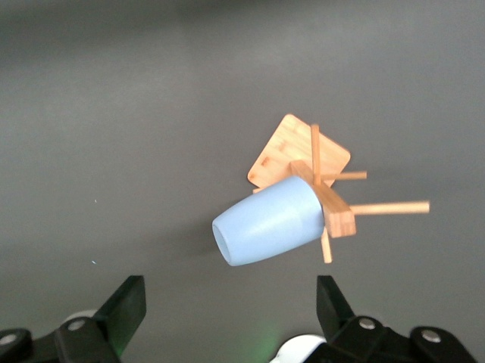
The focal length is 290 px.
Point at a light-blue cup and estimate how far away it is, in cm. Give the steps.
Pixel: (280, 218)
Edge pixels: (218, 246), (317, 201)
Apparent span = √((317 - 218)² + (246 - 201)²) = 109 px
Actual span ≈ 11.5 cm
Distance from the camera = focal length × actual span / apparent span = 290 × 11.5 / 109 = 30.6 cm
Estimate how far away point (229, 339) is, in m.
0.72
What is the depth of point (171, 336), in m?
0.72
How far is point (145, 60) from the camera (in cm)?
58.3
